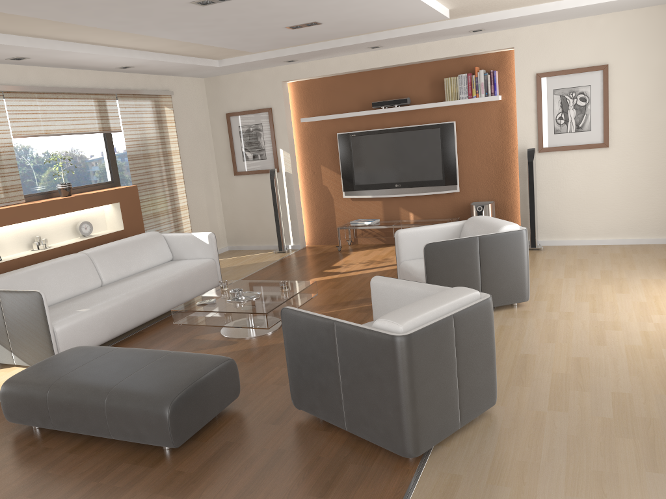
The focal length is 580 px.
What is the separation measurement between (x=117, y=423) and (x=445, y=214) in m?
5.35

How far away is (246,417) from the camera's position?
3.38 meters

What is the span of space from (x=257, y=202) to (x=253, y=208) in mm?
121

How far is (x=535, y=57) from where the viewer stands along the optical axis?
648 centimetres

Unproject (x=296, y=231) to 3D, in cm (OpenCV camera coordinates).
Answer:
(-52, -25, 817)

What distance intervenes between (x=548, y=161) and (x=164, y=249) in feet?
14.7

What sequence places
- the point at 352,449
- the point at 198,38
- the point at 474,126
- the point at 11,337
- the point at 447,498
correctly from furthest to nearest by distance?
the point at 474,126, the point at 198,38, the point at 11,337, the point at 352,449, the point at 447,498

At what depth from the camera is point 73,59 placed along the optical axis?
5.53 m

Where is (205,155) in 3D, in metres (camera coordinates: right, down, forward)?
(-1.81, -1.34, 8.22)

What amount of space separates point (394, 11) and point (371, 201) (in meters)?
3.36

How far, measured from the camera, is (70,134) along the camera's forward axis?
6041 millimetres

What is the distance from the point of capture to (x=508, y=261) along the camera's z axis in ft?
15.3

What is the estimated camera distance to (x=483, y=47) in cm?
666

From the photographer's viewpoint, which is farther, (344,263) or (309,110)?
(309,110)

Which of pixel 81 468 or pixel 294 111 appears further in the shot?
pixel 294 111

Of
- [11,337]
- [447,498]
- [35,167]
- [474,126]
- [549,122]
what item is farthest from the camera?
[474,126]

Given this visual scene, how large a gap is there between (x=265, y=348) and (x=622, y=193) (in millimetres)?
4470

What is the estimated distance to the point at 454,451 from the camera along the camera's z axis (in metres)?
2.81

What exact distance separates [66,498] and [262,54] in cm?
545

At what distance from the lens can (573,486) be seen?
2.46m

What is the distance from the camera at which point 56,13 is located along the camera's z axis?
3746mm

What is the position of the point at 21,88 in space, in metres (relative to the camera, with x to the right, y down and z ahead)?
(-2.97, -1.54, 5.50)
